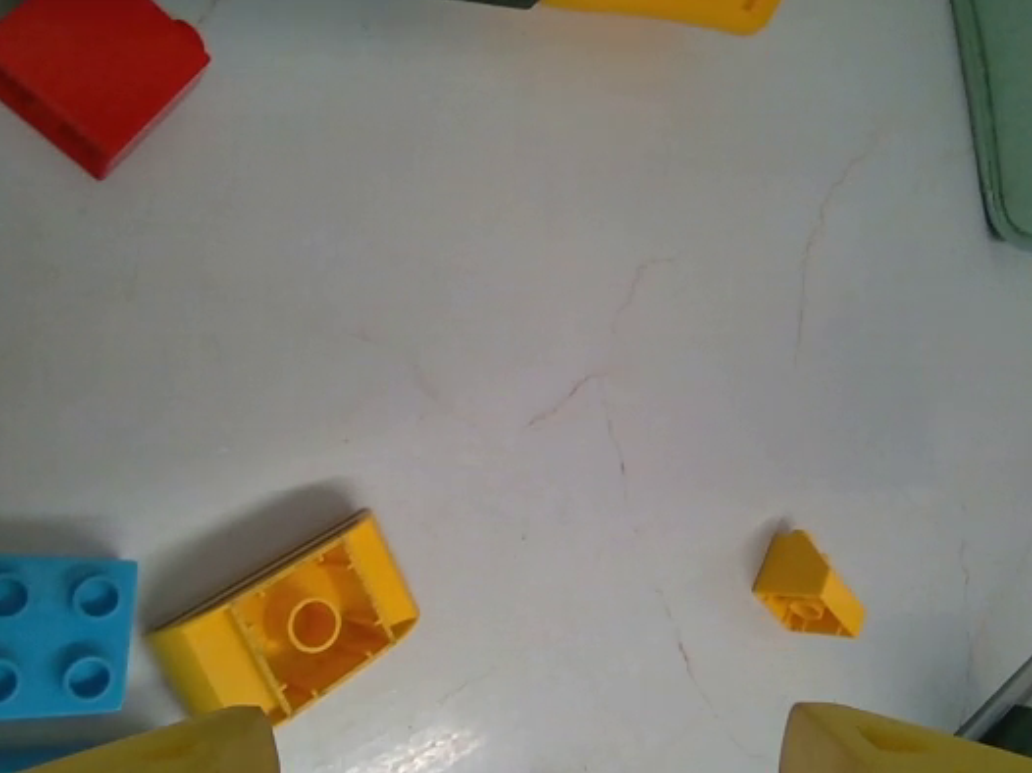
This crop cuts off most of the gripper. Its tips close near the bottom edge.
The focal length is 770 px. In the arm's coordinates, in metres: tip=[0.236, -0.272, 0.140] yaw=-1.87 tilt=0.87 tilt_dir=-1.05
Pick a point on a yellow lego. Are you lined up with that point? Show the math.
Yellow lego: at (281, 636)
Going straight down, the gripper lands at: (243, 665)
Error right in the picture: about 0.010 m
Error up in the picture: about 0.006 m
Picture right, in the arm's axes = (cos(yaw), sin(yaw)) = (cos(-1.87), sin(-1.87)) = (-0.295, -0.956)
Picture up, in the arm's axes = (-sin(yaw), cos(yaw)) = (0.956, -0.295)
Move = error right * picture right + error up * picture up = 0.010 * (-0.295, -0.956) + 0.006 * (0.956, -0.295) = (0.003, -0.011) m
New position = tip + move = (0.236, -0.272) + (0.003, -0.011) = (0.239, -0.283) m
Length of the move = sqrt(0.003^2 + (-0.011)^2) = 0.011 m
Lined up (within 0.02 m)? 0.011 < 0.02, so yes
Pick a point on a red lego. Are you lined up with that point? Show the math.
Red lego: at (89, 61)
Going straight down, the gripper lands at: (243, 665)
Error right in the picture: about -0.039 m
Error up in the picture: about 0.133 m
Picture right, in the arm's axes = (cos(yaw), sin(yaw)) = (cos(-1.87), sin(-1.87)) = (-0.295, -0.956)
Picture up, in the arm's axes = (-sin(yaw), cos(yaw)) = (0.956, -0.295)
Move = error right * picture right + error up * picture up = -0.039 * (-0.295, -0.956) + 0.133 * (0.956, -0.295) = (0.139, -0.002) m
New position = tip + move = (0.236, -0.272) + (0.139, -0.002) = (0.375, -0.274) m
Length of the move = sqrt(0.139^2 + (-0.002)^2) = 0.139 m
Lined up (within 0.02 m)? 0.139 >= 0.02, so no
